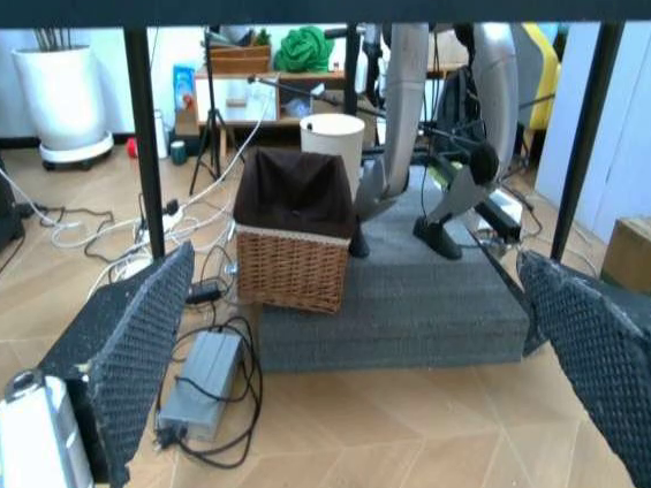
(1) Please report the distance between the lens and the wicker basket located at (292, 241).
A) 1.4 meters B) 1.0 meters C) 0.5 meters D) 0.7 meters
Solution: B
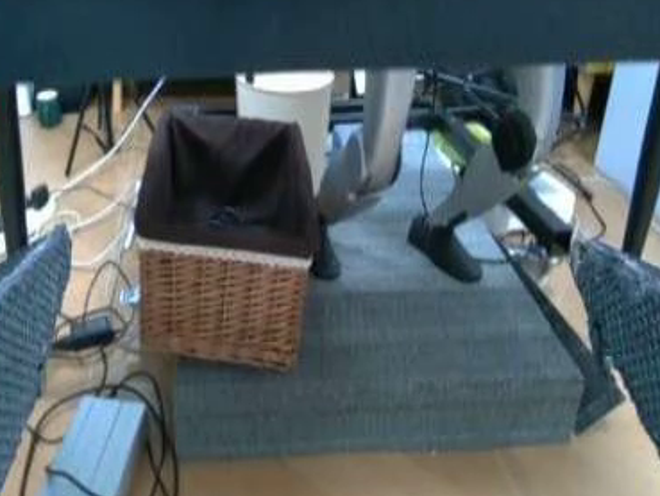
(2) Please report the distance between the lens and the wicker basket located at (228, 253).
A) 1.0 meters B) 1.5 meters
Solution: A
